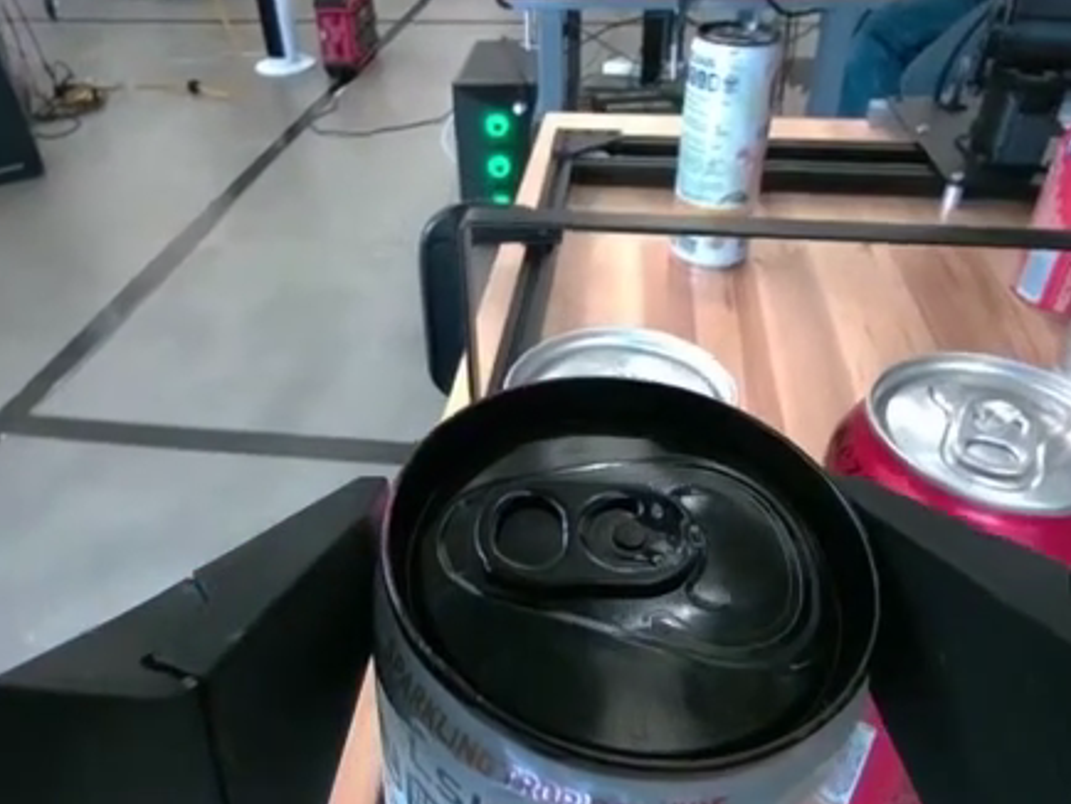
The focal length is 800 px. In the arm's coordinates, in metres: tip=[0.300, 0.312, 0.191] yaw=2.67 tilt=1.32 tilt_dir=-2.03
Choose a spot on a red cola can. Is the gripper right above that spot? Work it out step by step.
Red cola can: pixel (980, 432)
Spot straight below the gripper: (612, 514)
Gap right in the picture: about 0.081 m
Gap up in the picture: about 0.054 m
Picture right, in the arm's axes = (cos(yaw), sin(yaw)) = (cos(2.67), sin(2.67)) = (-0.891, 0.454)
Picture up, in the arm's axes = (-sin(yaw), cos(yaw)) = (-0.454, -0.891)
Move = gap right * picture right + gap up * picture up = 0.081 * (-0.891, 0.454) + 0.054 * (-0.454, -0.891) = (-0.097, -0.011) m
Goal = tip + move = (0.300, 0.312) + (-0.097, -0.011) = (0.203, 0.301) m
Distance to move = sqrt((-0.097)^2 + (-0.011)^2) = 0.098 m
Lined up (within 0.02 m)? 0.098 >= 0.02, so no
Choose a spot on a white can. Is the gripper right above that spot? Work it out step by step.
White can: pixel (734, 60)
Spot straight below the gripper: (612, 514)
Gap right in the picture: about 0.105 m
Gap up in the picture: about 0.426 m
Picture right, in the arm's axes = (cos(yaw), sin(yaw)) = (cos(2.67), sin(2.67)) = (-0.891, 0.454)
Picture up, in the arm's axes = (-sin(yaw), cos(yaw)) = (-0.454, -0.891)
Move = gap right * picture right + gap up * picture up = 0.105 * (-0.891, 0.454) + 0.426 * (-0.454, -0.891) = (-0.287, -0.332) m
Goal = tip + move = (0.300, 0.312) + (-0.287, -0.332) = (0.013, -0.020) m
Distance to move = sqrt((-0.287)^2 + (-0.332)^2) = 0.439 m
Lined up (within 0.02 m)? 0.439 >= 0.02, so no
